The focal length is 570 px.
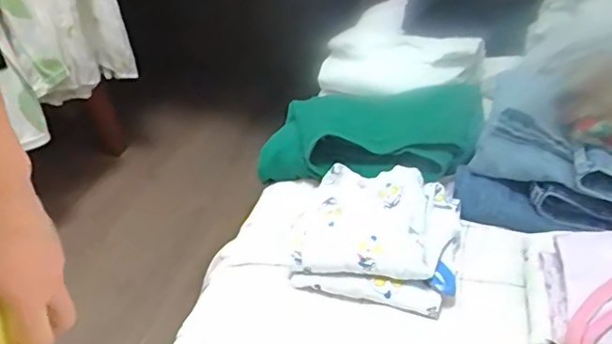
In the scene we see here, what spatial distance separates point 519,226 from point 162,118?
4.351 feet

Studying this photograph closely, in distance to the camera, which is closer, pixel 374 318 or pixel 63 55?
pixel 374 318

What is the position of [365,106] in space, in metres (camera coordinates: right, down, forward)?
(0.084, -0.092, 0.803)

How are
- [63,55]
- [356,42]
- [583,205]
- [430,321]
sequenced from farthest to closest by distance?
[63,55] > [356,42] > [583,205] > [430,321]

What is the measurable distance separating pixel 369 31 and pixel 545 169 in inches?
18.79

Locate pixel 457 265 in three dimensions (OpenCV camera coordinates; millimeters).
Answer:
(165, 102, 620)

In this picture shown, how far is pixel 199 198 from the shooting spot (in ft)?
5.22

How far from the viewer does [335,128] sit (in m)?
0.73

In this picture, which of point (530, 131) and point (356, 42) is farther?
point (356, 42)

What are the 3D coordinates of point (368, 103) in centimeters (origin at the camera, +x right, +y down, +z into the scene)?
(9.0, -9.8, 82.2)

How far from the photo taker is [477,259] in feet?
2.06

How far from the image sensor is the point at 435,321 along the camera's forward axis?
0.56 m

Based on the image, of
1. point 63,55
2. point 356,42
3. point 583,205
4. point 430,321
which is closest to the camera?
point 430,321

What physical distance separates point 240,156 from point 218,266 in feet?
3.15

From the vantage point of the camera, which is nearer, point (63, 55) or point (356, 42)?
point (356, 42)

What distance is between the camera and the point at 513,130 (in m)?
0.64

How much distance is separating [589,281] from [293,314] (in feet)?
0.94

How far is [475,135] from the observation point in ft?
2.27

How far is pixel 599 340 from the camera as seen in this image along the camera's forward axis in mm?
471

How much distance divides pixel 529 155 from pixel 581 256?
145 mm

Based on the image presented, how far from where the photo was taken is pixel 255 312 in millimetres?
610

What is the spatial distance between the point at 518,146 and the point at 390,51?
36.9 centimetres

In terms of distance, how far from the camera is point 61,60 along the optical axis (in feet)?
4.12
